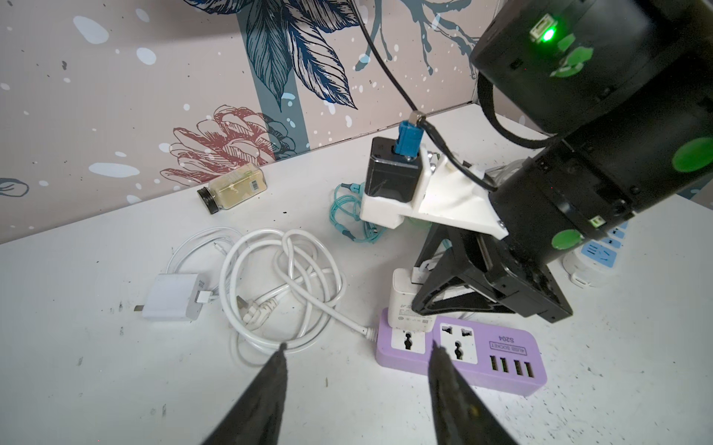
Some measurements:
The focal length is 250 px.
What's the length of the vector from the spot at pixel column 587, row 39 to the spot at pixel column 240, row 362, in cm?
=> 35.4 cm
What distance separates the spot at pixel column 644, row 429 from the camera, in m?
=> 0.229 m
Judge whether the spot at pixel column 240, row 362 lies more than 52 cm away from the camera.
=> No
